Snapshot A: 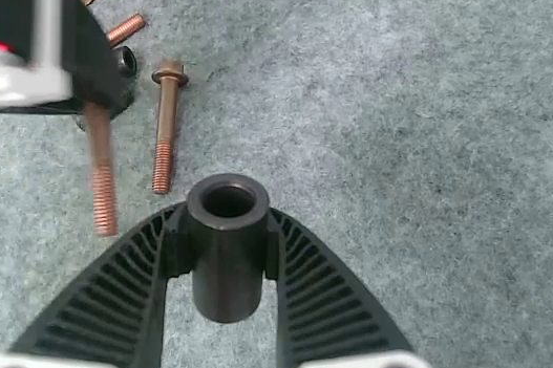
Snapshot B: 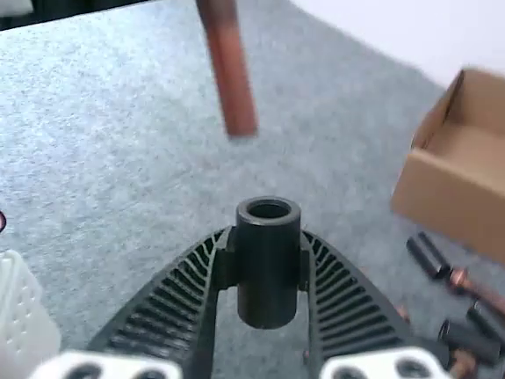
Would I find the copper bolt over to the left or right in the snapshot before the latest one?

left

